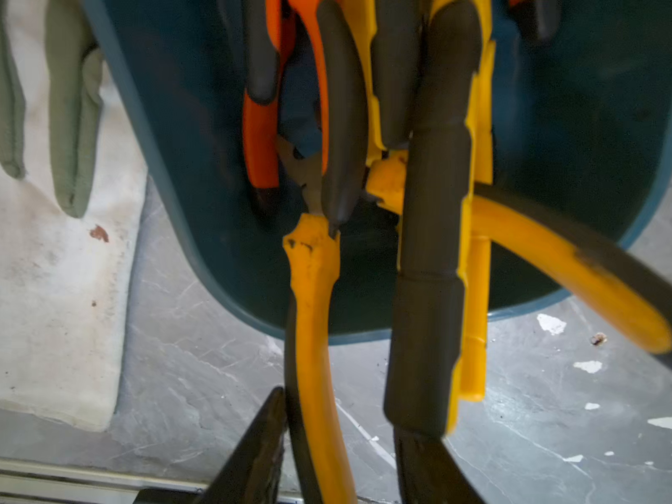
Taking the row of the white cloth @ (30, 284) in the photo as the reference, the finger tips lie below it.
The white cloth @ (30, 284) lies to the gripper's left.
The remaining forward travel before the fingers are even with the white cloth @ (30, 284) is 0.080 m.
